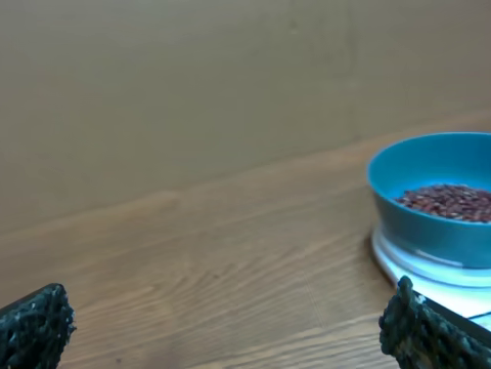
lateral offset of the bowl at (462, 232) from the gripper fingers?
The left/right gap between the gripper fingers and the bowl at (462, 232) measures 17.3 cm right.

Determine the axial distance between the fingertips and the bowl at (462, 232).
In the pointing direction, the distance still to close between the jaws and the bowl at (462, 232) is 13.8 cm.

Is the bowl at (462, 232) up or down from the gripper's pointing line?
For pointing at the bowl at (462, 232), the required vertical shift in gripper coordinates is down.

